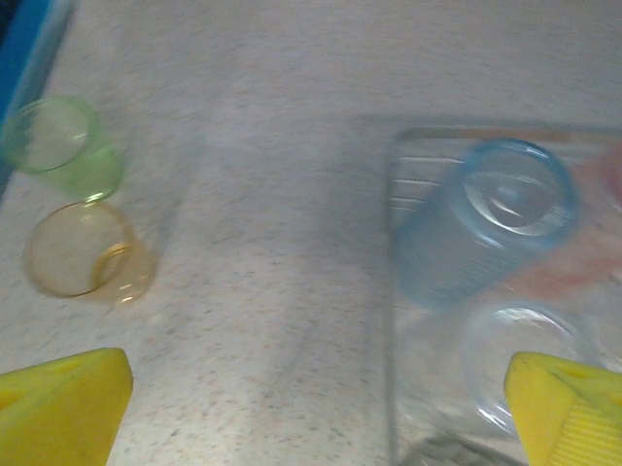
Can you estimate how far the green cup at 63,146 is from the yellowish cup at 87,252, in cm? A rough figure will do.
Close to 10 cm.
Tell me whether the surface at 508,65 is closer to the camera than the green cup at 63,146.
No.
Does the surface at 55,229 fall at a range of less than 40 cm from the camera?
Yes.
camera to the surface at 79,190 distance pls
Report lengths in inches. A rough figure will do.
That's 13 in.
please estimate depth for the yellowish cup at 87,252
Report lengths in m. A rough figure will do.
Maybe 0.34 m.
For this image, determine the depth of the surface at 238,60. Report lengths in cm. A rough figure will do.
Approximately 44 cm.
